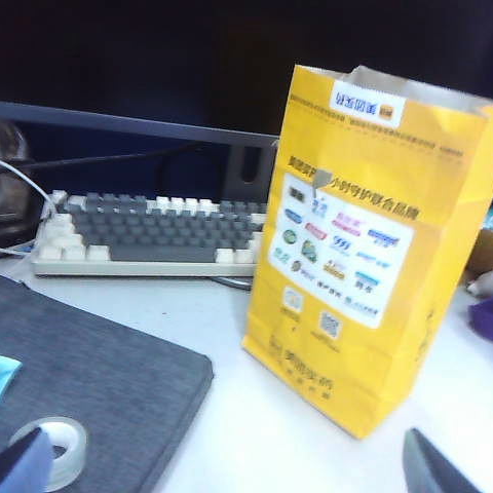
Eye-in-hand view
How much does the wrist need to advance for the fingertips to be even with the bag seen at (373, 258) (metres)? approximately 0.225 metres
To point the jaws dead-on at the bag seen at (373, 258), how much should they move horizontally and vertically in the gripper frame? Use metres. right 0.081 metres and down 0.089 metres
